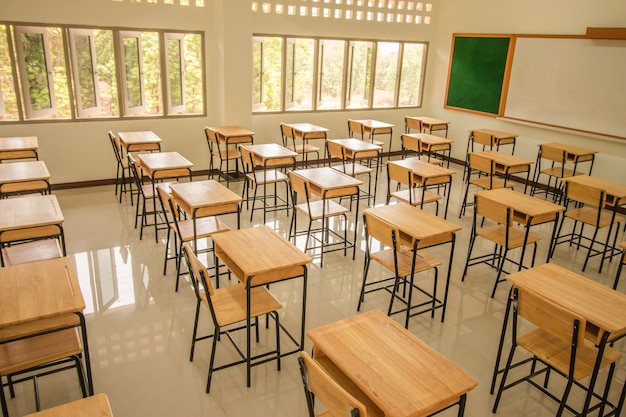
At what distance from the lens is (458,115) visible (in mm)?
9250

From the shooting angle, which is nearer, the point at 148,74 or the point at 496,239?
the point at 496,239

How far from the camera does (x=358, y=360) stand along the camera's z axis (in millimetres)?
2131

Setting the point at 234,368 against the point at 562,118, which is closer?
the point at 234,368

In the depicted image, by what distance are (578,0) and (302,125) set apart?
4.49 meters

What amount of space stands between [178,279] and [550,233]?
451 centimetres

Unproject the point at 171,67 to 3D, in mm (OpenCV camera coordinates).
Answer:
(-2126, -2119, 7164)

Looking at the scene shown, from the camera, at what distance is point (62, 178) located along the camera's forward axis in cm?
676

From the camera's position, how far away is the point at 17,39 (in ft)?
19.9

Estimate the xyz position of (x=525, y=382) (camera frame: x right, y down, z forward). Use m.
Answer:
(1.46, 1.19, 3.27)

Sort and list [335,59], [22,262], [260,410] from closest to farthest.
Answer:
[260,410] < [22,262] < [335,59]

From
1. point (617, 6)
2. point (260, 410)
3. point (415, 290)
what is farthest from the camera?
point (617, 6)

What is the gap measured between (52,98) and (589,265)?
6.96 meters

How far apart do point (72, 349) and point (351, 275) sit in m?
2.67

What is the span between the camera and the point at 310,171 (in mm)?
5203

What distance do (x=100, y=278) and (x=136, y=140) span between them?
7.78 feet

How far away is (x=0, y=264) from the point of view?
3.36 meters

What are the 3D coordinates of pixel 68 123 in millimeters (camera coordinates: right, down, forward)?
(-3388, -1178, 6605)

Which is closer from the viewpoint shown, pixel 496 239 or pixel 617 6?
pixel 496 239

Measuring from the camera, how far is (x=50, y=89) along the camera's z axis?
641cm

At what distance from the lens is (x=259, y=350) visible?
3432 millimetres

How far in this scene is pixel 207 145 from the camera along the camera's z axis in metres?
7.74

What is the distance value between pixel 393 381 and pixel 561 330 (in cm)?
112
